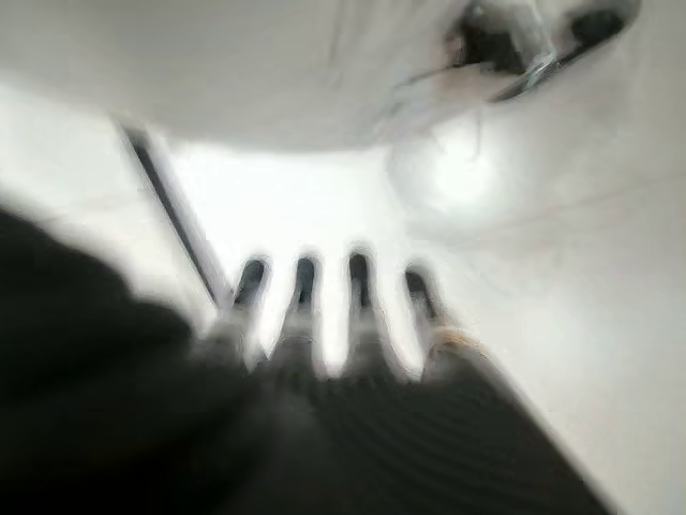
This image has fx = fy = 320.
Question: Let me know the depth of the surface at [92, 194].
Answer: Close to 52.6 centimeters.

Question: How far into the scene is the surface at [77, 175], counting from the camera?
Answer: Looks like 51.6 centimeters.

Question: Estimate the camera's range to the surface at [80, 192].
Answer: Roughly 51.6 centimeters.

